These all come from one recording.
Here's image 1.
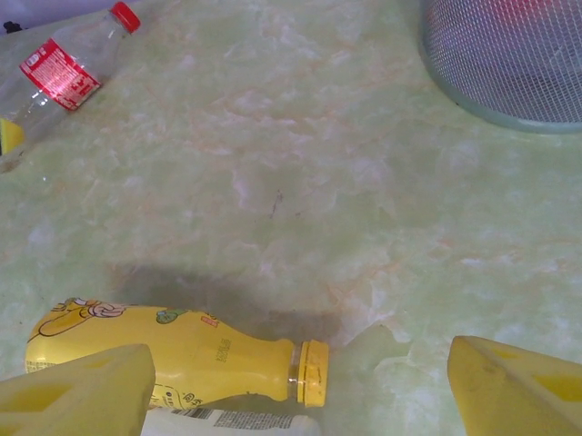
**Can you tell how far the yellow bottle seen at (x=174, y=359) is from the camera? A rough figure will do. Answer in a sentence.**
The picture puts the yellow bottle seen at (x=174, y=359) at a depth of 23 centimetres.

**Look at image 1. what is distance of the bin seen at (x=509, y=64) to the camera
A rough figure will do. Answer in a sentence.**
The range from the camera to the bin seen at (x=509, y=64) is 23 centimetres.

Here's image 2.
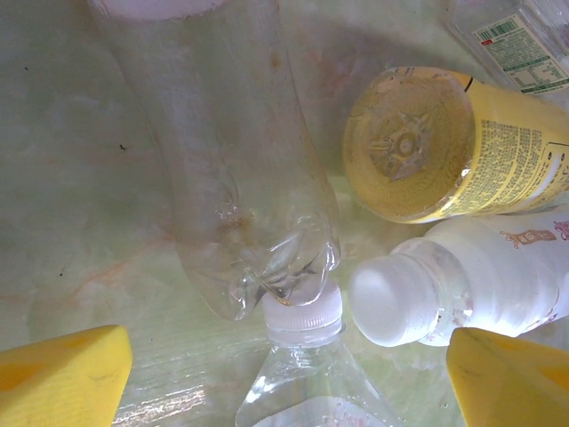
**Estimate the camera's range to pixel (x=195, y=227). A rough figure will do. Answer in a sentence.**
In this image, the depth of pixel (x=195, y=227) is roughly 15 centimetres.

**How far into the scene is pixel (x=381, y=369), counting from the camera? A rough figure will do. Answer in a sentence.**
Seen from the camera, pixel (x=381, y=369) lies at a depth of 21 centimetres.

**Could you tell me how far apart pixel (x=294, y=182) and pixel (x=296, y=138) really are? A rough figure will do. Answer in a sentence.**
The actual distance between pixel (x=294, y=182) and pixel (x=296, y=138) is close to 2 centimetres.

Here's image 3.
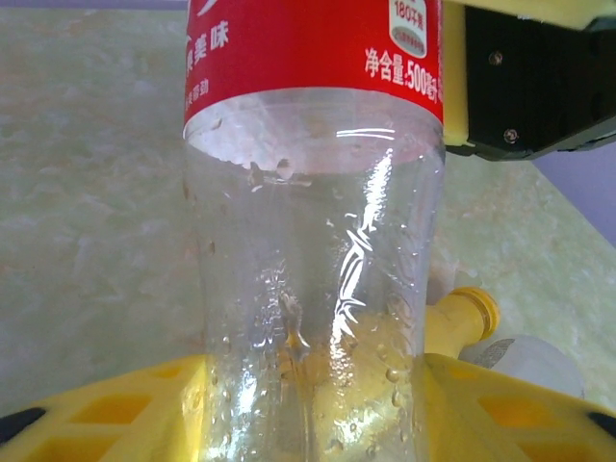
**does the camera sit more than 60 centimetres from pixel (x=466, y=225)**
no

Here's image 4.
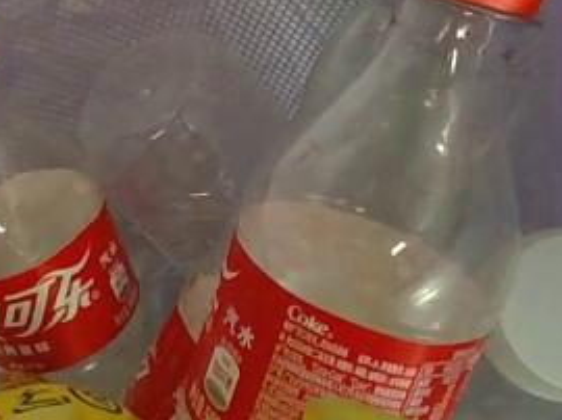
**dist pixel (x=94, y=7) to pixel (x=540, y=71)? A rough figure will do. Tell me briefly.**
Straight-line distance, pixel (x=94, y=7) to pixel (x=540, y=71): 14 centimetres.

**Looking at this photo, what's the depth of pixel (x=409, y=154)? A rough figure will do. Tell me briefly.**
The depth of pixel (x=409, y=154) is 17 centimetres.

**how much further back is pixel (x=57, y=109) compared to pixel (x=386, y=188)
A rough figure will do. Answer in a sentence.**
Behind pixel (x=386, y=188), at a greater camera distance, sits pixel (x=57, y=109), by 11 centimetres.

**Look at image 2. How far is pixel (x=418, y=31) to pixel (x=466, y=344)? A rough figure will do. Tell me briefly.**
The Euclidean distance from pixel (x=418, y=31) to pixel (x=466, y=344) measures 20 centimetres.

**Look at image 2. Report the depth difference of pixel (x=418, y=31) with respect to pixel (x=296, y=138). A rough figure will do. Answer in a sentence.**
The front-to-back separation from pixel (x=296, y=138) back to pixel (x=418, y=31) is 4 centimetres.

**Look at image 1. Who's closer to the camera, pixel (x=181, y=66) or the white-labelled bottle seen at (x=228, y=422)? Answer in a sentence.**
Of pixel (x=181, y=66) and the white-labelled bottle seen at (x=228, y=422), the lower depth value goes to the white-labelled bottle seen at (x=228, y=422).

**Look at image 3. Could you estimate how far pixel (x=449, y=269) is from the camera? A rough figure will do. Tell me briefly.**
The distance between the lens and pixel (x=449, y=269) is 36 centimetres.

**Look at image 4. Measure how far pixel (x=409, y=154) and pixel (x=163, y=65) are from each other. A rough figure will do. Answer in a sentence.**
In the real scene, pixel (x=409, y=154) and pixel (x=163, y=65) are separated by 14 centimetres, point to point.

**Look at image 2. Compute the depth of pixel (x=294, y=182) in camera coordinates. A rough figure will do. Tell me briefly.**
Pixel (x=294, y=182) has a depth from the camera of 18 centimetres.

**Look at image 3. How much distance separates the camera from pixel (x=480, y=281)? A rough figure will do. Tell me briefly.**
The range from the camera to pixel (x=480, y=281) is 37 centimetres.

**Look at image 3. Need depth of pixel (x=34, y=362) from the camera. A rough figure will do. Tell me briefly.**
The depth at pixel (x=34, y=362) is 20 centimetres.

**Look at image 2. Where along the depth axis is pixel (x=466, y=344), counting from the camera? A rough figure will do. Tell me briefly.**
Pixel (x=466, y=344) sits 8 centimetres from the camera.

